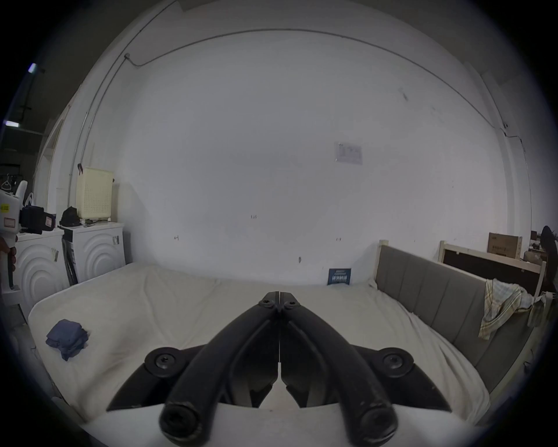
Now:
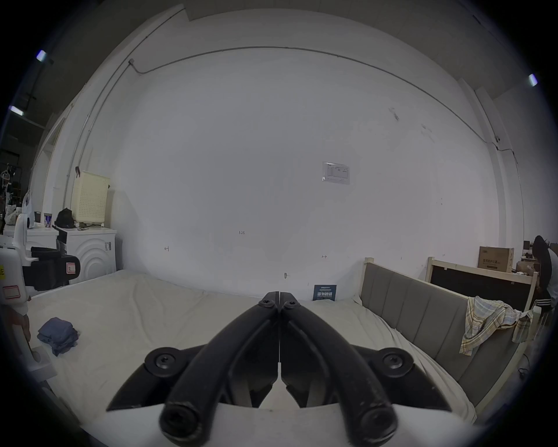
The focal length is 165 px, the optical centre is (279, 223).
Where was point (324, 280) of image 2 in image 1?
[338, 264]
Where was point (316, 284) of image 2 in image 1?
[331, 268]
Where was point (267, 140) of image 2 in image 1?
[275, 122]
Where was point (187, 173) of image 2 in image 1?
[193, 160]
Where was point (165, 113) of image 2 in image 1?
[166, 103]
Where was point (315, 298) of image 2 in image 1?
[329, 282]
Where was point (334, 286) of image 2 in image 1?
[349, 270]
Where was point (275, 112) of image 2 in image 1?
[281, 94]
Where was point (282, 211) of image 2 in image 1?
[294, 193]
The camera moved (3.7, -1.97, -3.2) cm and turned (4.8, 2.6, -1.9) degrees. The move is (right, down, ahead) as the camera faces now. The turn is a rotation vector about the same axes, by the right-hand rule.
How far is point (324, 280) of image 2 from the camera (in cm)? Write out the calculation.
Match in image 1: (338, 264)
Lens distortion: small
With the camera's turn undone = (338, 264) rotated by (-4.8, -2.6, 1.9) degrees = (329, 280)
Disparity in x = 329 − 324 = 5 px, too small to triangulate
Estimated depth ≈ 115.9 cm
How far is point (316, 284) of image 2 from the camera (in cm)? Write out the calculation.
Match in image 1: (331, 268)
Lens distortion: small
With the camera's turn undone = (331, 268) rotated by (-4.8, -2.6, 1.9) degrees = (322, 284)
Disparity in x = 322 − 316 = 6 px, too small to triangulate
Estimated depth ≈ 115.7 cm
